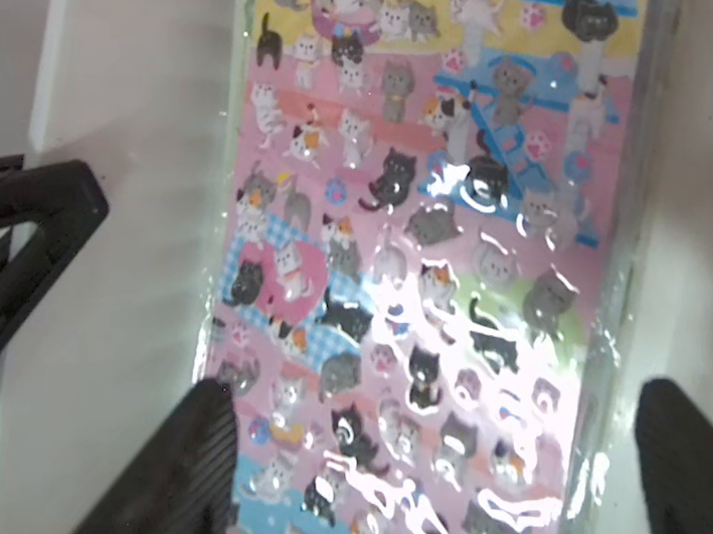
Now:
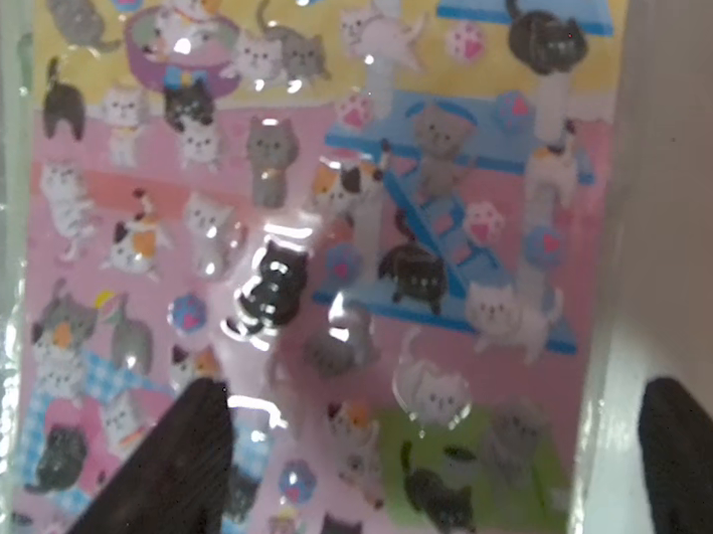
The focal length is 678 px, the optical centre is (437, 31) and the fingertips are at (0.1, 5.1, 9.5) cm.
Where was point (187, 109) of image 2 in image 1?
[345, 51]
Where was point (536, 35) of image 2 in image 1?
[580, 13]
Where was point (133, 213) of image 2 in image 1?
[306, 120]
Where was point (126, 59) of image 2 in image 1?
[310, 16]
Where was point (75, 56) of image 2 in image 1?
[280, 13]
